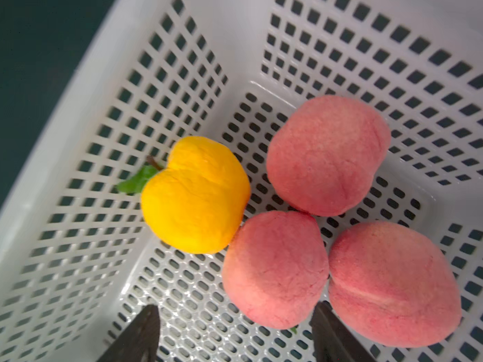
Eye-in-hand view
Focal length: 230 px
[request] What would you say the width of the yellow fruit is? Measure in inches.
[reply] 2.3in
[request] How far is the yellow fruit from where the picture was taken? Measure in inches.
[reply] 5.3in
[request] Based on this photo, what's the distance between the white perforated basket seen at (43, 214) and the yellow fruit seen at (195, 195)? Measure in inches.
[reply] 3.1in
[request] camera to the white perforated basket distance pls
Measure in inches.
[reply] 4.7in
